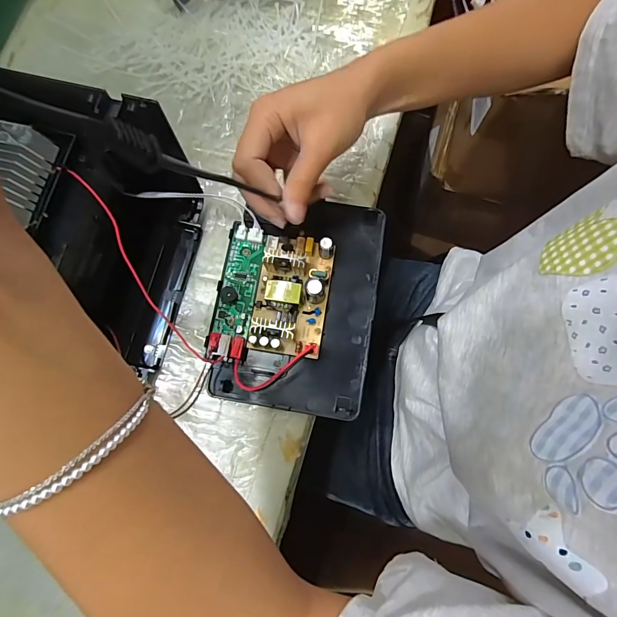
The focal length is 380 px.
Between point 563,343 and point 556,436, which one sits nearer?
point 556,436

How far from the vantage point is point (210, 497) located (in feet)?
0.540

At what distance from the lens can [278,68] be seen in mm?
396

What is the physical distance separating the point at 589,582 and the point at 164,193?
365 mm

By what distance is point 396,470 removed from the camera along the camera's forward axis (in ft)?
1.504

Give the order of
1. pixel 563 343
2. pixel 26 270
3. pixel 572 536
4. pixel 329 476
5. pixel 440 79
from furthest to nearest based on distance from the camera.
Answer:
pixel 329 476 → pixel 440 79 → pixel 563 343 → pixel 572 536 → pixel 26 270

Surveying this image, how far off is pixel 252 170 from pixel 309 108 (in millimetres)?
58

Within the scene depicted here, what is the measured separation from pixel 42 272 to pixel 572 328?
0.898 ft

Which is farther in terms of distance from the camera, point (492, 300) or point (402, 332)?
point (402, 332)

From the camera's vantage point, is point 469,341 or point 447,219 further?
point 447,219

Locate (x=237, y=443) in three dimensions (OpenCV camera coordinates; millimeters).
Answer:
(-60, 113, 320)

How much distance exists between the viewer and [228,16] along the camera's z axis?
1.318ft

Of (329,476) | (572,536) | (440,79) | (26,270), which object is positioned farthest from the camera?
(329,476)

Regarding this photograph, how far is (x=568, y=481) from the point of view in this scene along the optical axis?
0.610 feet

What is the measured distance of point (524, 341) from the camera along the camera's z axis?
0.879ft

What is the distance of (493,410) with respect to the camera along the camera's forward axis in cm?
26.4

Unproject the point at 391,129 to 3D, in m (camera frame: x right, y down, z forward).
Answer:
(0.082, -0.177, 0.379)

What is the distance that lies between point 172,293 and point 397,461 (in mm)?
324

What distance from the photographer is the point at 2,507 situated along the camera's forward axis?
0.381 ft

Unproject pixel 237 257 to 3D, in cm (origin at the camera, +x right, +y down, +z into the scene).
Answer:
(-6.2, -4.5, 33.4)

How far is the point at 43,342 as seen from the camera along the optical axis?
118mm

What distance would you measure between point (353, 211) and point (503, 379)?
187mm
